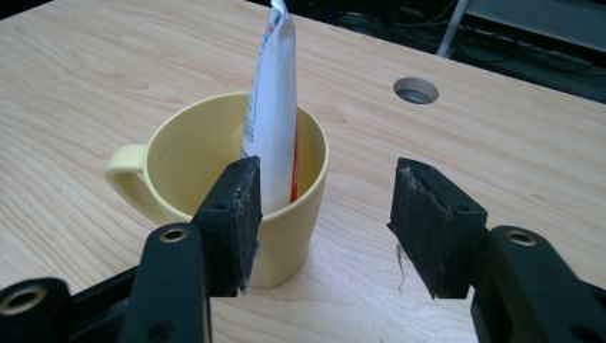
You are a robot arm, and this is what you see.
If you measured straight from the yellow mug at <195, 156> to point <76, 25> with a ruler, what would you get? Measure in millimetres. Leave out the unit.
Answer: 398
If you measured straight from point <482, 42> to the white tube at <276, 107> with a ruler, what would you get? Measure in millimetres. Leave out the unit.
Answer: 2013
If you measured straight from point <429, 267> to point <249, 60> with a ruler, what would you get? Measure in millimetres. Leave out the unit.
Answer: 347
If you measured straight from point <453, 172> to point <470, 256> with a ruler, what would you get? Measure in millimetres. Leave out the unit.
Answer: 218
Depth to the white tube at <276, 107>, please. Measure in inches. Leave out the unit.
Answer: 5.0
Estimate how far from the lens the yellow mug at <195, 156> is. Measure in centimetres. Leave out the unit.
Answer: 18.1
